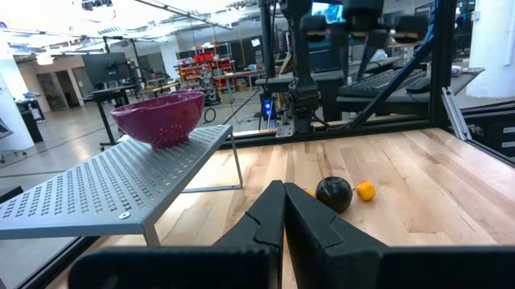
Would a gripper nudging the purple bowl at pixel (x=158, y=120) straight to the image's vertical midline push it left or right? right
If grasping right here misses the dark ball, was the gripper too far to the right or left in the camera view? left
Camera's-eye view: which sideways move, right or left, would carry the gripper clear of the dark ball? left
